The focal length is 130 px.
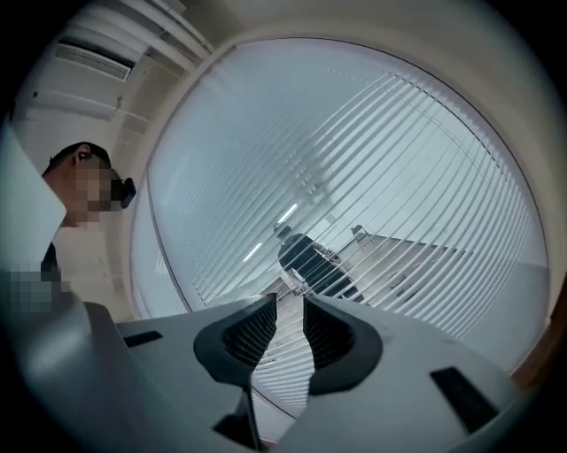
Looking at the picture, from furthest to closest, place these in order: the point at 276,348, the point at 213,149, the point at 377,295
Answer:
the point at 213,149 > the point at 276,348 > the point at 377,295

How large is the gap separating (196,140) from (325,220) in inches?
21.85

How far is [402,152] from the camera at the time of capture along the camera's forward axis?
0.611ft

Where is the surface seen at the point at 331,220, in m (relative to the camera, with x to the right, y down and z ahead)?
(0.085, -0.009, 0.243)

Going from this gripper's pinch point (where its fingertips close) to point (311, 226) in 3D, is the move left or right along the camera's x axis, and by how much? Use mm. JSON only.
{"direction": "right", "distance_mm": 56}

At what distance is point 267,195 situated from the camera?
0.29 m

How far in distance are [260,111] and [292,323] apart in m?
0.55

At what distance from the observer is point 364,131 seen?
21.2 centimetres

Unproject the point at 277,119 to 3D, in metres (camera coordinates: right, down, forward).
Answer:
(-0.021, -0.267, 0.282)

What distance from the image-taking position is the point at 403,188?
7.49 inches

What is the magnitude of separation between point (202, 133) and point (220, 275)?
50.9cm

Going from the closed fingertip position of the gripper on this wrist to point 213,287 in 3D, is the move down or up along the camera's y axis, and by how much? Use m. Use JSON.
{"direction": "down", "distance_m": 0.138}

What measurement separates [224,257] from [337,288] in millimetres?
285

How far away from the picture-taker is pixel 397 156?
0.19 m

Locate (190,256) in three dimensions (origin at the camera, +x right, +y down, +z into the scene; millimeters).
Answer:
(-334, 107, 401)

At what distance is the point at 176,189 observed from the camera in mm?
444

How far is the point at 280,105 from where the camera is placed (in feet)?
0.92

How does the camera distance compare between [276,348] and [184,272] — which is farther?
[184,272]

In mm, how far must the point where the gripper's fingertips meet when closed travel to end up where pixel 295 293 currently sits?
186

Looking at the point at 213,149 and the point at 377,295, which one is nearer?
the point at 377,295

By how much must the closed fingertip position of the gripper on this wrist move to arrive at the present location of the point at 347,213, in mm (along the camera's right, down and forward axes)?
(120, -75, 125)

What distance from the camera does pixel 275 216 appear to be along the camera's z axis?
0.28 meters

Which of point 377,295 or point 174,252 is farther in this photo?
point 174,252

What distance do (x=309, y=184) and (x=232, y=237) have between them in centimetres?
22.5

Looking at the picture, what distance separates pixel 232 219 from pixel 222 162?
175mm

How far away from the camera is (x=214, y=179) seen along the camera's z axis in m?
0.35

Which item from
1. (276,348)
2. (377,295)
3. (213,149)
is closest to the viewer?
(377,295)
